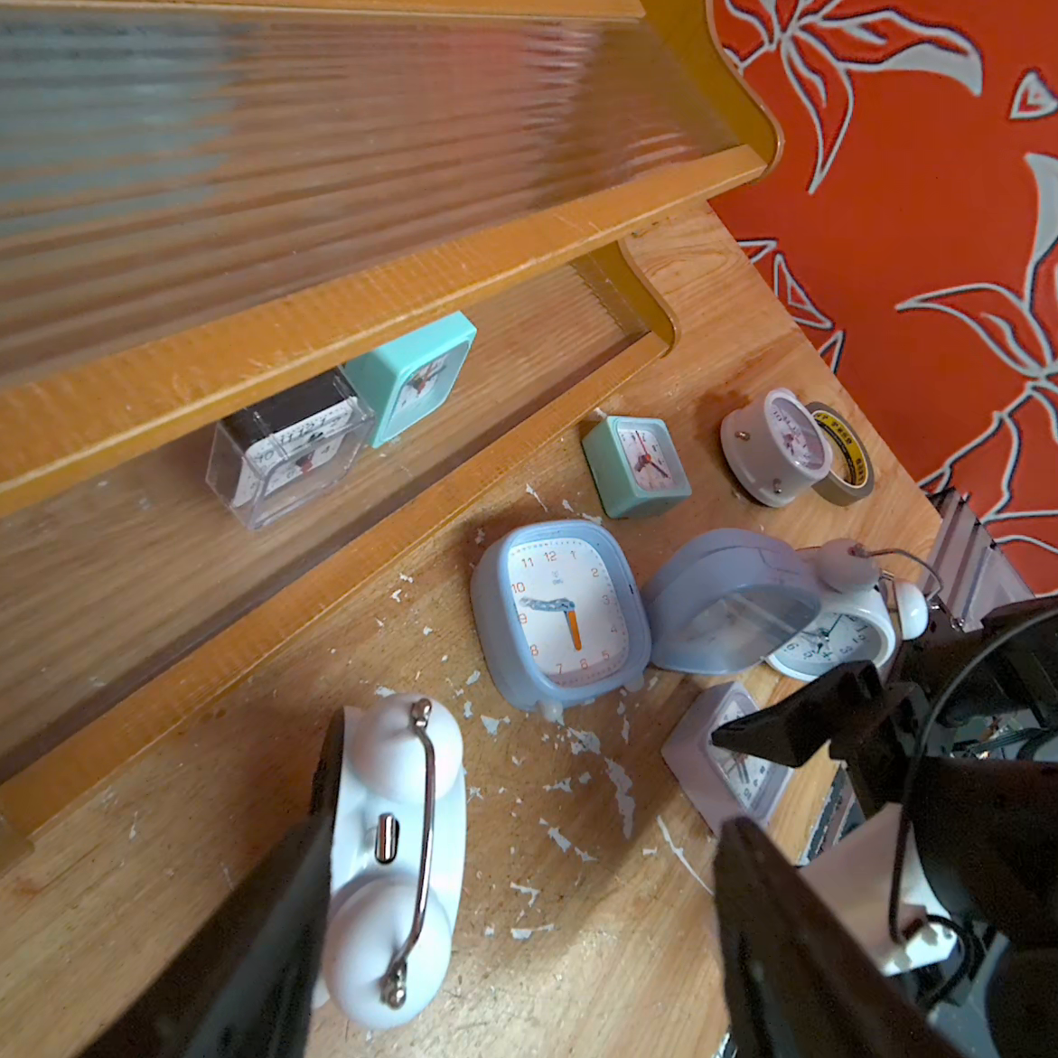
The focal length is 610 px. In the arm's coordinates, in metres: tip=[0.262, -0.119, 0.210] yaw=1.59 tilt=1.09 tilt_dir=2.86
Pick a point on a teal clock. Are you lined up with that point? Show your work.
Teal clock: pixel (629, 448)
Going straight down, the gripper lands at: (278, 872)
Gap right in the image: about 0.182 m
Gap up in the image: about 0.237 m
Image right, in the arm's axes = (cos(yaw), sin(yaw)) = (cos(1.59), sin(1.59)) = (-0.019, 1.000)
Image up, in the arm's axes = (-sin(yaw), cos(yaw)) = (-1.000, -0.019)
Move = gap right * image right + gap up * image up = 0.182 * (-0.019, 1.000) + 0.237 * (-1.000, -0.019) = (-0.240, 0.177) m
Target = tip + move = (0.262, -0.119) + (-0.240, 0.177) = (0.022, 0.058) m
Distance to move = sqrt((-0.240)^2 + 0.177^2) = 0.298 m
Lined up (within 0.02 m)? 0.298 >= 0.02, so no
